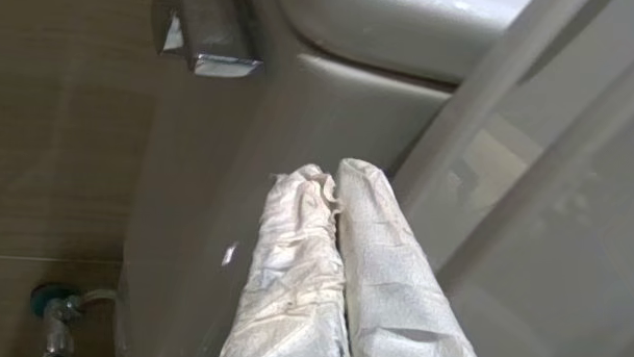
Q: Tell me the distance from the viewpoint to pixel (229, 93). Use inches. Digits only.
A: 11.1
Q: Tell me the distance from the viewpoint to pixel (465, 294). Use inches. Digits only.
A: 8.4
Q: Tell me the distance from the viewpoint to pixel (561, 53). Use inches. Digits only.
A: 7.4
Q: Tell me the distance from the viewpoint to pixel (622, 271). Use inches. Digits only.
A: 8.8
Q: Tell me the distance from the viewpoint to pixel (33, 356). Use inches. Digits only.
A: 30.3
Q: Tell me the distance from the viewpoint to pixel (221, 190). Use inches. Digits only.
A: 11.2
